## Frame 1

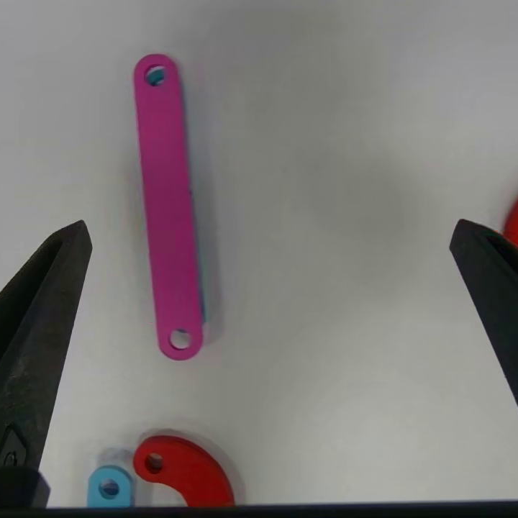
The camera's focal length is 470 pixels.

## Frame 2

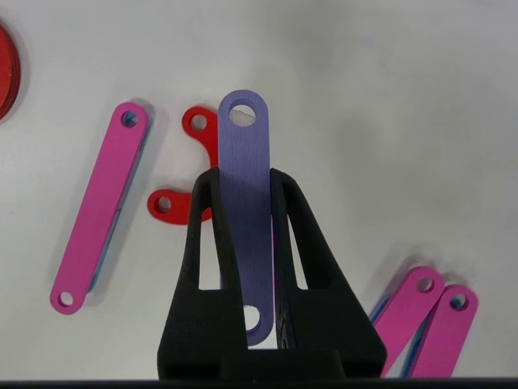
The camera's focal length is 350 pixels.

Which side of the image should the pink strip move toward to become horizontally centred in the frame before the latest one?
Right

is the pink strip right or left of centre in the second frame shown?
Left

